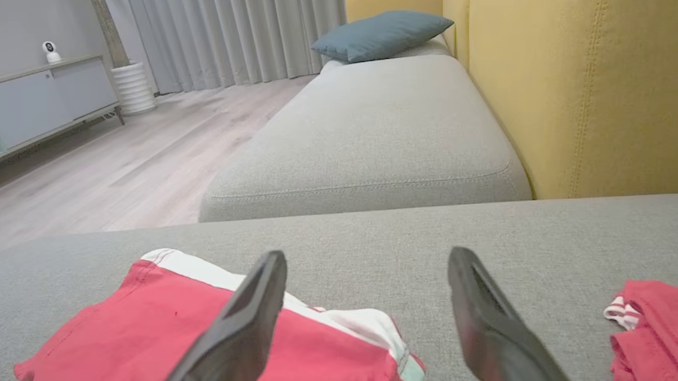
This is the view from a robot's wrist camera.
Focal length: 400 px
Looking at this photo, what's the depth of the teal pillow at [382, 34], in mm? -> Approx. 1649 millimeters.
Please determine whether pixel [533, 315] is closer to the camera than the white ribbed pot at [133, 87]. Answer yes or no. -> Yes.
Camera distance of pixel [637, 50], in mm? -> Approx. 436 millimeters.
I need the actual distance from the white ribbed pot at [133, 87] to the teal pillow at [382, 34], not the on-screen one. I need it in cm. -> Approx. 244.0 centimeters.
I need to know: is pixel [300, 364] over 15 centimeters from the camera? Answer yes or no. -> Yes.
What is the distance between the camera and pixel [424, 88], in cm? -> Approx. 103.3 centimeters.
